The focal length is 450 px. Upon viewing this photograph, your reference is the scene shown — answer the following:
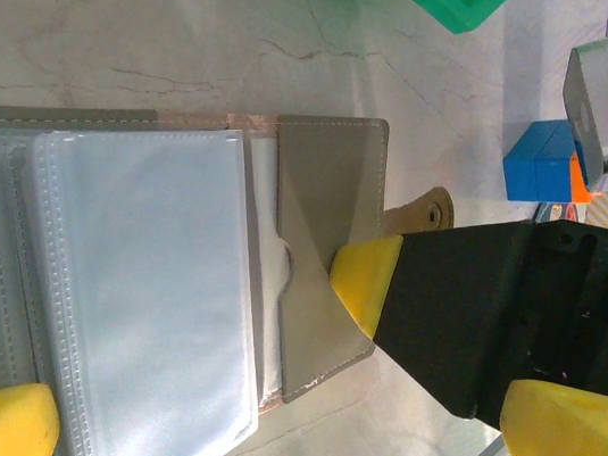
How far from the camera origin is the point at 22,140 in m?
0.09

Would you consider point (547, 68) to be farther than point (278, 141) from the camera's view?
Yes

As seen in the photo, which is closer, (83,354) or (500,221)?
(83,354)

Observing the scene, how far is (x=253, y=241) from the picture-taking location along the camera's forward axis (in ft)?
0.49

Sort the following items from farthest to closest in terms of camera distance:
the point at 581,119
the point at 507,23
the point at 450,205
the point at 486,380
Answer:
the point at 507,23 → the point at 450,205 → the point at 581,119 → the point at 486,380

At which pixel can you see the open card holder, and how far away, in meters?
(332, 191), 0.176 meters

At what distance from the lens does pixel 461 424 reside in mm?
300

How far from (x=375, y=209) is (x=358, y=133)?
0.114 ft

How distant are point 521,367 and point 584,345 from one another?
0.02 m

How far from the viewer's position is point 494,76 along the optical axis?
11.19 inches

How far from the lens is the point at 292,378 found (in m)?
0.17

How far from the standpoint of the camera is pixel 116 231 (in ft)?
0.33

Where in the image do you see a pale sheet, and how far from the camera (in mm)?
(272, 271), 156 mm

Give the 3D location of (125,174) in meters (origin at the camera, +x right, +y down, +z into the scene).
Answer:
(-0.041, -0.012, 0.100)

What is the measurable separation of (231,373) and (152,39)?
3.78 inches

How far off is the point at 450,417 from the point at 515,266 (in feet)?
0.64

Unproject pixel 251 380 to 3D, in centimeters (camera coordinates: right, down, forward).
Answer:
(-1.6, 4.8, 13.8)

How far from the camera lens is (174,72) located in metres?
0.12

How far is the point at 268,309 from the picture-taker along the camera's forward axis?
0.16 meters
